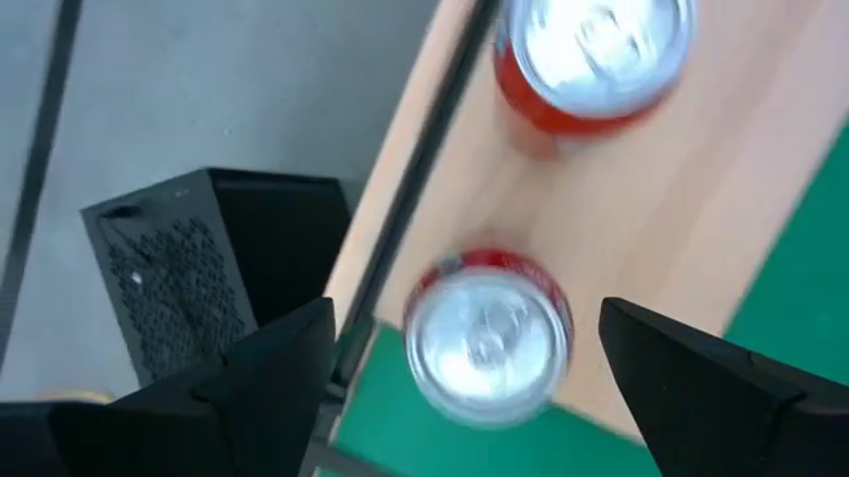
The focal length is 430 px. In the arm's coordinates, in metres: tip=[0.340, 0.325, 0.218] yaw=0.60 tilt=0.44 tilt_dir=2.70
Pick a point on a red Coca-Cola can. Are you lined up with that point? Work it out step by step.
Red Coca-Cola can: pixel (487, 318)
Going straight down, the gripper lands at: (483, 303)
Gap right in the image ≈ 0.001 m
Gap up in the image ≈ -0.006 m
Image right, in the arm's axes = (cos(yaw), sin(yaw)) = (cos(0.60), sin(0.60)) = (0.825, 0.565)
Image up, in the arm's axes = (-sin(yaw), cos(yaw)) = (-0.565, 0.825)
Move = gap right × image right + gap up × image up = 0.001 × (0.825, 0.565) + (-0.006) × (-0.565, 0.825) = (0.004, -0.004) m
New position = tip + move = (0.340, 0.325) + (0.004, -0.004) = (0.344, 0.321) m
Length of the move = √(0.004² + (-0.004)²) = 0.006 m
Lined up (within 0.02 m)? 0.006 < 0.02, so yes
